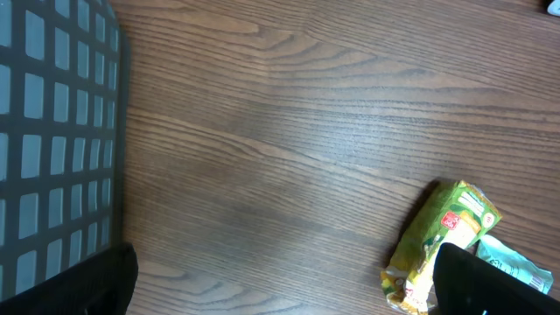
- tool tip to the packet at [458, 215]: 23.8 centimeters
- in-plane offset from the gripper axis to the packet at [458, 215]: right: 16.6 centimeters, then down: 9.2 centimeters
